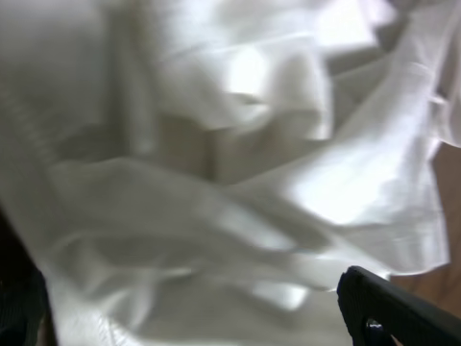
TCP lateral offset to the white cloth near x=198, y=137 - 0.1 in to the right
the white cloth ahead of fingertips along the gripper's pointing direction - 2.0 in
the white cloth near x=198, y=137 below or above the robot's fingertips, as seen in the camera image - above
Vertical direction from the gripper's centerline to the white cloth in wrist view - up
